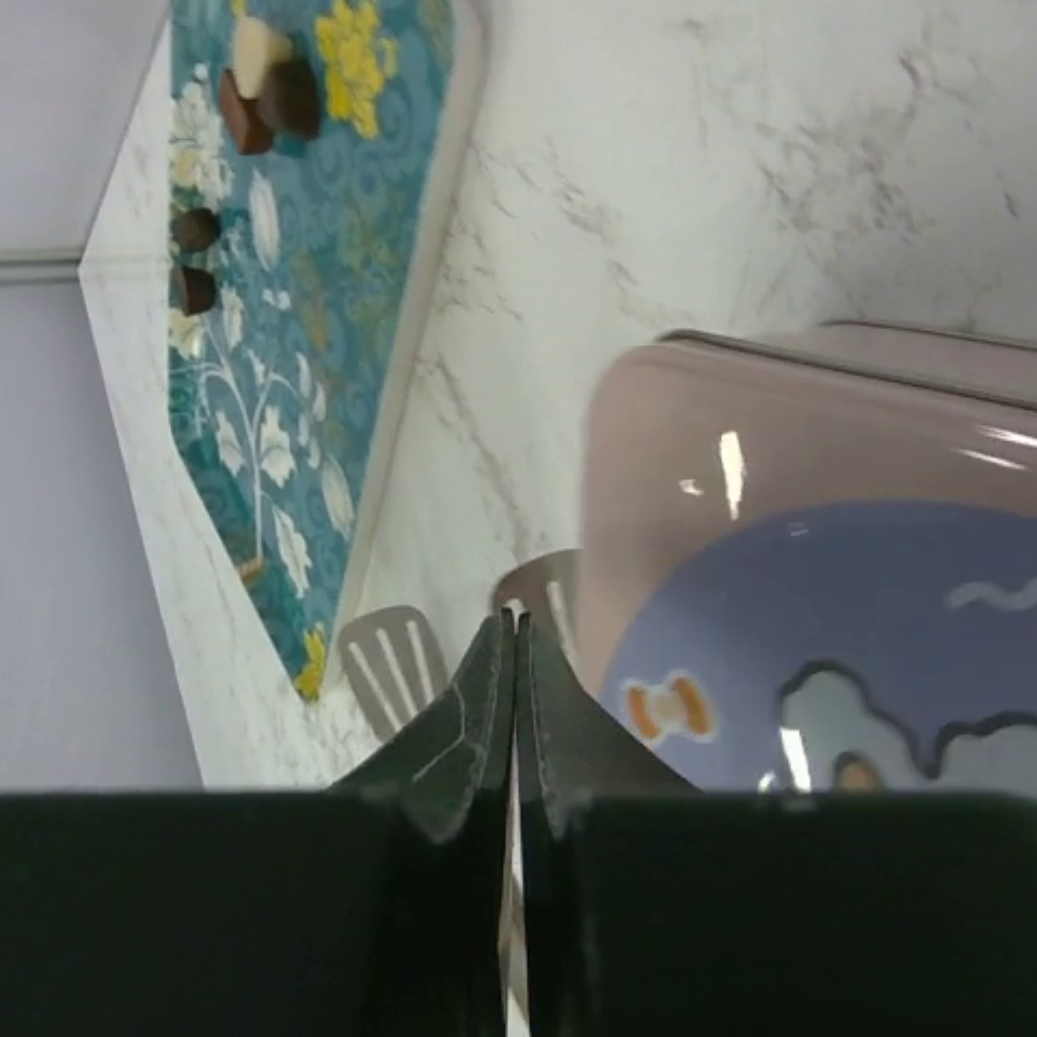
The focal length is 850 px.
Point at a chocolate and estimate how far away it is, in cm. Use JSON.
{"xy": [251, 130], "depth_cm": 37.4}
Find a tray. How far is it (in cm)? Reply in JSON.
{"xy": [294, 372], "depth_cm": 42.6}
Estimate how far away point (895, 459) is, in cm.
11.6
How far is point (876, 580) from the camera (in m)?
0.12
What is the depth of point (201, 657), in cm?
75.2
